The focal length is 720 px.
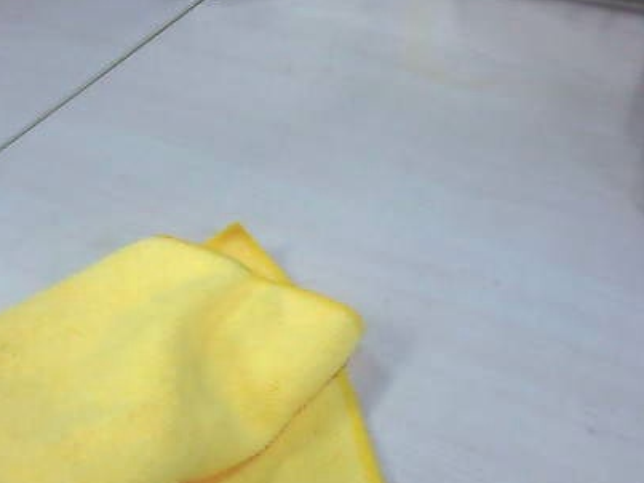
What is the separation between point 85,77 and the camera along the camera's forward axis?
45.0 cm

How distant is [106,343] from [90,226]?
0.115 m

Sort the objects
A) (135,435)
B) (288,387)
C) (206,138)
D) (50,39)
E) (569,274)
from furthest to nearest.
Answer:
(50,39)
(206,138)
(569,274)
(288,387)
(135,435)

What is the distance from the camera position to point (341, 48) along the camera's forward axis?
489mm

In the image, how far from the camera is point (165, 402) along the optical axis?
8.52 inches

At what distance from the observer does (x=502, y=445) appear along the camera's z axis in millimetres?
269

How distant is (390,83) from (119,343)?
0.274 m

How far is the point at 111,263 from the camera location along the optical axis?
0.294 metres

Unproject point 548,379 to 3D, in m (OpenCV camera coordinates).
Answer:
(0.090, 0.055, 0.293)

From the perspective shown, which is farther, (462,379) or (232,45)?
(232,45)

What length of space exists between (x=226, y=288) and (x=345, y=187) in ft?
0.388

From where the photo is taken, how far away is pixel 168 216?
0.357m

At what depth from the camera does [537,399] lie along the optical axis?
0.286 meters

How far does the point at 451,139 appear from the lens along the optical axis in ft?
1.365

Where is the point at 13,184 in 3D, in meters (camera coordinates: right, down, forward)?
(-0.159, -0.029, 0.370)

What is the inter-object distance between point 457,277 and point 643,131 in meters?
0.170

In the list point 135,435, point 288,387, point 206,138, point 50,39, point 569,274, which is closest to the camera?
point 135,435

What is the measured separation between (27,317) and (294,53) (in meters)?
0.281

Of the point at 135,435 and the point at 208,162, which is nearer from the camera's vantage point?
the point at 135,435

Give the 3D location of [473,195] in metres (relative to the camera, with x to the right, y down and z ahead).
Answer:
(0.077, -0.023, 0.380)

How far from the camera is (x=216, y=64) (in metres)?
0.468

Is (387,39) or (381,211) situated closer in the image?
(381,211)

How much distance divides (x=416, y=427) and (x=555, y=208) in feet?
0.512
